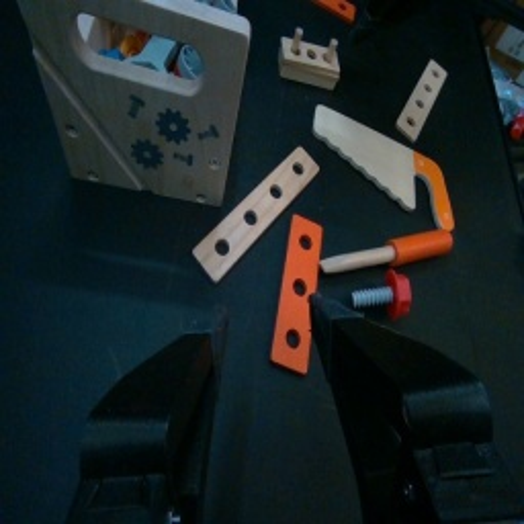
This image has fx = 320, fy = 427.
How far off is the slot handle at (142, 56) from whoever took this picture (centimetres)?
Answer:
23.5 cm
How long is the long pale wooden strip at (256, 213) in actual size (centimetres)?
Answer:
13.5 cm
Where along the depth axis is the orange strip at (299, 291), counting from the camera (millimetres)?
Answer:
254 mm
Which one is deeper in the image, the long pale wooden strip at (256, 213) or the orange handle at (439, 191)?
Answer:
the orange handle
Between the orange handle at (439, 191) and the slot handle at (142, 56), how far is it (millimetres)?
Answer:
292 mm
